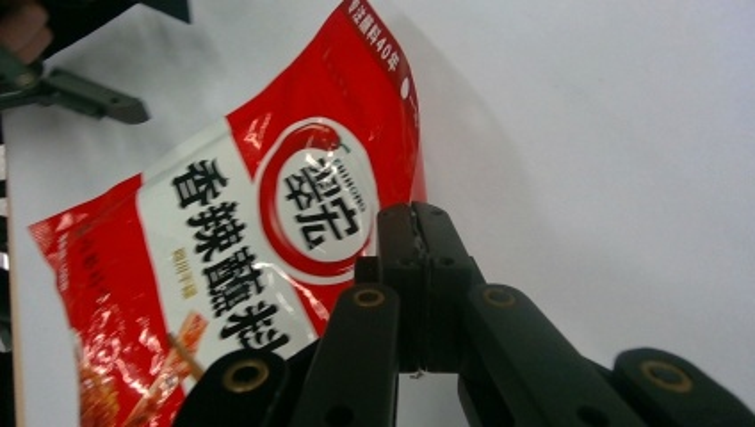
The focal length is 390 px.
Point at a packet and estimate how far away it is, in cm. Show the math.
Pixel: (203, 258)
Edges: (77, 352), (418, 107)
Size in pixels = √((418 - 77)² + (352 - 107)²) = 420 px
Physical size ≈ 19.2 cm
Depth = focal length × physical size / size in pixels = 390 × 19.2 / 420 = 17.8 cm
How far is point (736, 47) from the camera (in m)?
0.156
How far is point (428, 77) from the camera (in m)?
0.192
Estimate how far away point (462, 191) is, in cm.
16.9
